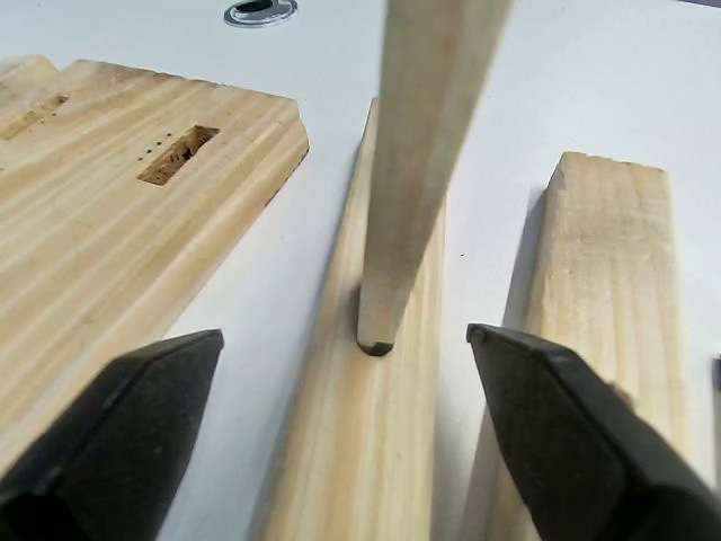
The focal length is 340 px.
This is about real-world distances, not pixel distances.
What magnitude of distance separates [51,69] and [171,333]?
21.5 centimetres

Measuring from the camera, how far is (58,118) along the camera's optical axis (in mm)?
171

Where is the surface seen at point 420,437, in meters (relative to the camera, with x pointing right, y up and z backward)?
(0.017, -0.038, -0.091)

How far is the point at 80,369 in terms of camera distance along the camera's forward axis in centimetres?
10.2

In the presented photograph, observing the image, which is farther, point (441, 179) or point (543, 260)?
point (543, 260)

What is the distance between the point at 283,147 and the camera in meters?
0.168

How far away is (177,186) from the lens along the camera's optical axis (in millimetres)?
141

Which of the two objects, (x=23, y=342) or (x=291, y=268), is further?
(x=291, y=268)

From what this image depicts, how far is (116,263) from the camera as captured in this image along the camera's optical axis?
121 millimetres

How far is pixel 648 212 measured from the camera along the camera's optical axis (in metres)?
0.131

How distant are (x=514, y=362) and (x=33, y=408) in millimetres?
129

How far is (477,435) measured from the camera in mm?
109

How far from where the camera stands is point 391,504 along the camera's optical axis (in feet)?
0.270

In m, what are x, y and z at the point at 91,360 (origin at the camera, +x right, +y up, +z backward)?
(-0.081, -0.020, -0.104)

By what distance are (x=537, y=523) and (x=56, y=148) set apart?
0.228 meters

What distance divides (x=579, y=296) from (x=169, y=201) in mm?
155

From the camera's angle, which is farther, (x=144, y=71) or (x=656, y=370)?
(x=144, y=71)
